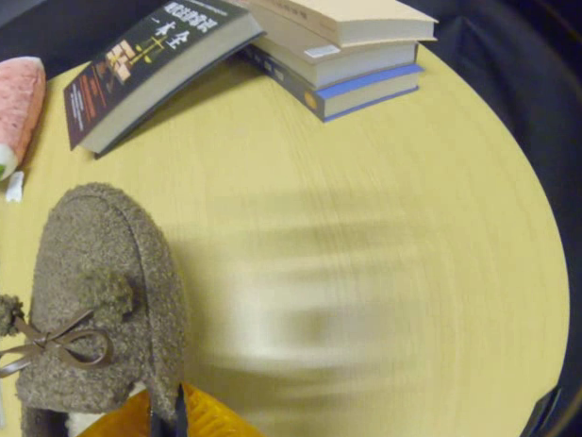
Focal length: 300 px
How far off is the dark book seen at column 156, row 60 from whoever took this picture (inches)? 10.4 in from the camera.
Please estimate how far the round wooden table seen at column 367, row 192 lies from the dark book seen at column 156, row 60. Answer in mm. It comes to 263 mm.
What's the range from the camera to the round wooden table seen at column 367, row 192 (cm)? 28.6 cm.
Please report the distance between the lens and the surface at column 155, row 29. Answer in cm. That's 28.6 cm.
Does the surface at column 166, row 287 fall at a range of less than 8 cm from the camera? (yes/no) no
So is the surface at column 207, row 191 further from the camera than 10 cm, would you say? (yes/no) yes
